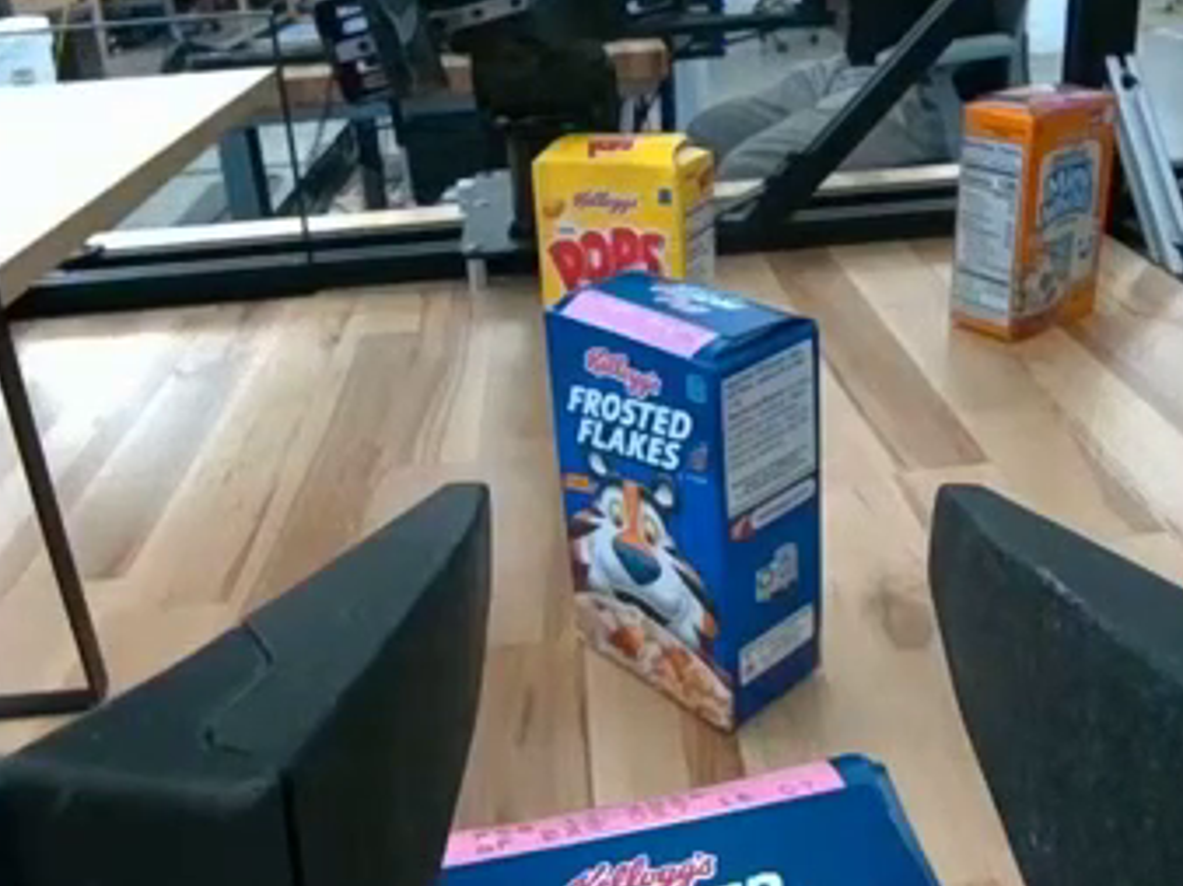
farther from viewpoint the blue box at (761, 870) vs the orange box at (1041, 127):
orange box
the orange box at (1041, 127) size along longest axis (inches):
5.1
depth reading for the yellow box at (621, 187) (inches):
18.3
